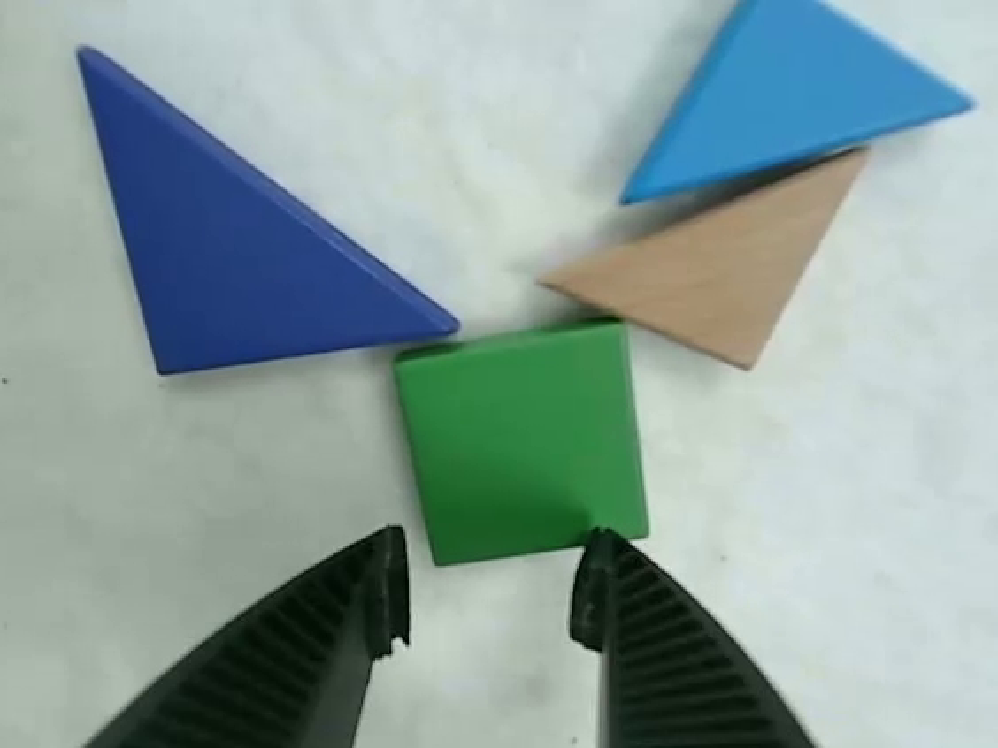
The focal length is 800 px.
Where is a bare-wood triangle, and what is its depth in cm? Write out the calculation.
Position in the image: (724, 266)
Edges: (702, 211), (760, 356)
Size in the image = √((760 - 702)² + (356 - 211)²) = 156 px
Actual size ≈ 2.2 cm
Distance from the camera = focal length × actual size / size in the image = 800 × 2.2 / 156 = 11.3 cm
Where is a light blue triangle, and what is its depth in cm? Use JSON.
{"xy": [784, 89], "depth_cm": 10.3}
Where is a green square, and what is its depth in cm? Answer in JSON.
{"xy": [519, 439], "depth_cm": 12.2}
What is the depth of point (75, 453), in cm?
13.8
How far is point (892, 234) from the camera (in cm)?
11.7
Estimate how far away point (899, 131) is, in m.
0.10
